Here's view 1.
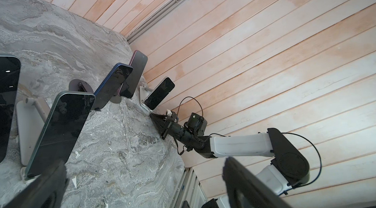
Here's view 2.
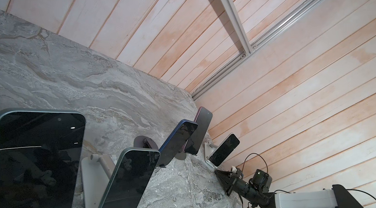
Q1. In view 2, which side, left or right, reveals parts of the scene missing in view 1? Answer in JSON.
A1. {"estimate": "left"}

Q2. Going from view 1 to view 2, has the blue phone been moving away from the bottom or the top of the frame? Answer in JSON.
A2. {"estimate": "the top"}

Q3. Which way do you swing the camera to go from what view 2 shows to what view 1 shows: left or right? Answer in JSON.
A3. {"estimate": "right"}

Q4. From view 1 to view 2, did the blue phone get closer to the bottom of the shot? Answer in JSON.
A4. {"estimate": "yes"}

